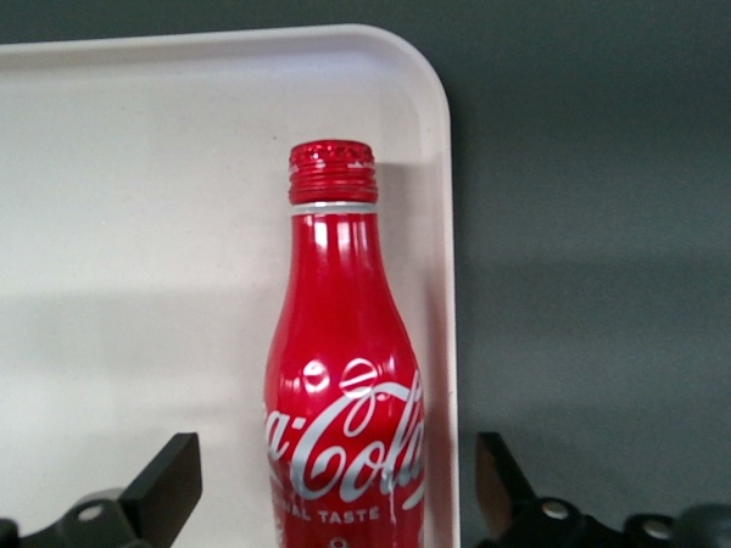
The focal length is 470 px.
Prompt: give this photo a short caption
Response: red coca-cola bottle on a white tray

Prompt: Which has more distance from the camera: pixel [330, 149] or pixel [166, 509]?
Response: My answer is pixel [330, 149].

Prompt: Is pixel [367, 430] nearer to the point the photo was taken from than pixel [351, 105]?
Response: Yes.

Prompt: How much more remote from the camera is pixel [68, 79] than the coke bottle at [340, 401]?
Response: 4.6 centimetres, approximately.

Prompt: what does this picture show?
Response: a red coca-cola bottle with a red cap lies on a white tray on a dark grey surface, with two black gripper fingers at the bottom of the view.

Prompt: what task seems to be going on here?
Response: the gripper looks to be picking up the bottle from the tray or placing it there.

